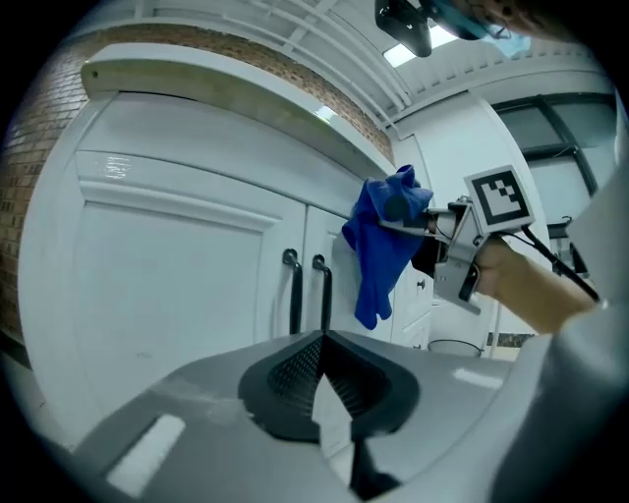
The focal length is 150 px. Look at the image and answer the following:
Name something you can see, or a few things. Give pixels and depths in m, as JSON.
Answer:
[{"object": "cloth", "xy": [385, 247], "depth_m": 0.194}]

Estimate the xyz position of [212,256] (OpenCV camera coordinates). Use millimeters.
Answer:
(-100, 0, 120)

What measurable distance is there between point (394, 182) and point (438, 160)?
186.0cm

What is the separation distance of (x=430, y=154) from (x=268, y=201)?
2.01 m

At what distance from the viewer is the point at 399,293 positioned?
0.33 meters

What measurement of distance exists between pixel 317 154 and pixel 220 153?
13.6 centimetres

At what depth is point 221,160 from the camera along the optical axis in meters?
0.12

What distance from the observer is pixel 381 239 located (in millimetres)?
194

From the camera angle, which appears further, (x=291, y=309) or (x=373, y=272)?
(x=373, y=272)

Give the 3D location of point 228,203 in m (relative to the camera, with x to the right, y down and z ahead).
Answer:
(-0.089, -0.051, 0.127)

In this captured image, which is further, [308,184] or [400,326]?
[400,326]

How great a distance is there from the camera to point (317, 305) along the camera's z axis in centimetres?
18.1

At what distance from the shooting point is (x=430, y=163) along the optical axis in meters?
1.25

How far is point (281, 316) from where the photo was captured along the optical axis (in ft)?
0.50

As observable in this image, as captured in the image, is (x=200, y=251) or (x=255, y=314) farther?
(x=255, y=314)

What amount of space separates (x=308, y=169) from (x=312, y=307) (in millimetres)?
182

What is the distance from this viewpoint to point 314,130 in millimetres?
161

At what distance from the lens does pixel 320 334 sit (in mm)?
97
